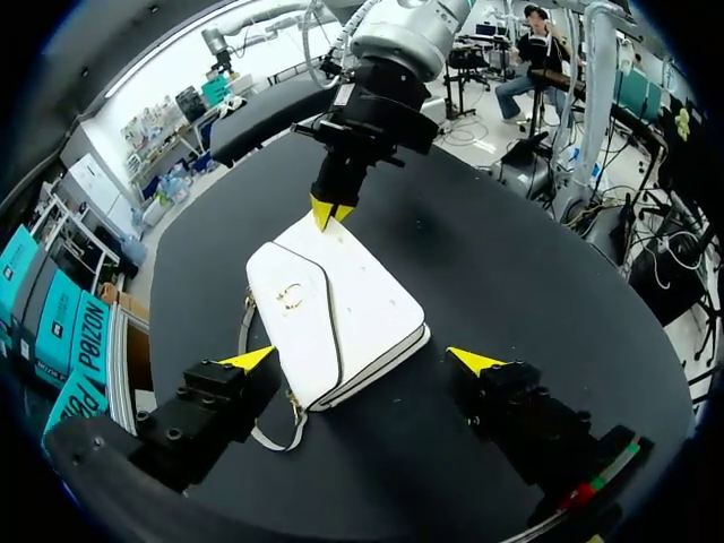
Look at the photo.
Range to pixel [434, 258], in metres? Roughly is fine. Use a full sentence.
The estimated depth of pixel [434, 258] from the camera is 0.27 metres.

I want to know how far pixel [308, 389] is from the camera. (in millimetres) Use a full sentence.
The estimated depth of pixel [308, 389] from the camera is 175 millimetres.

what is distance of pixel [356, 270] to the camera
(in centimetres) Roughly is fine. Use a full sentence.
The camera is separated from pixel [356, 270] by 22 centimetres.

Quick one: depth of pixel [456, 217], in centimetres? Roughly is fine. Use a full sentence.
Pixel [456, 217] appears at a camera distance of 29 centimetres.

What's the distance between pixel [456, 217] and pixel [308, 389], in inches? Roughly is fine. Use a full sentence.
A string stretched from pixel [456, 217] to pixel [308, 389] would measure 10 inches.

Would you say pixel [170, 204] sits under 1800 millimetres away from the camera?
No.

